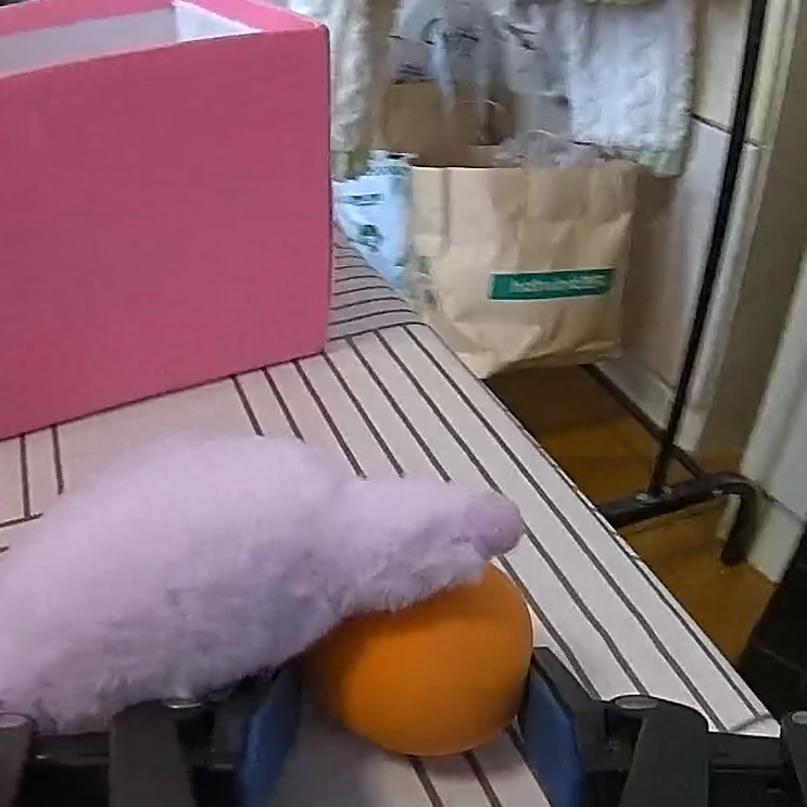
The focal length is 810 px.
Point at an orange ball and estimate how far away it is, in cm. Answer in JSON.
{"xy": [426, 678], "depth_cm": 13.1}
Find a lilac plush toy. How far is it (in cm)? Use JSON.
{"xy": [202, 560], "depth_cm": 11.7}
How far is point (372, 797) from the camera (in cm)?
15.3
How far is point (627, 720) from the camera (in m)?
0.105
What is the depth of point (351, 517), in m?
0.129
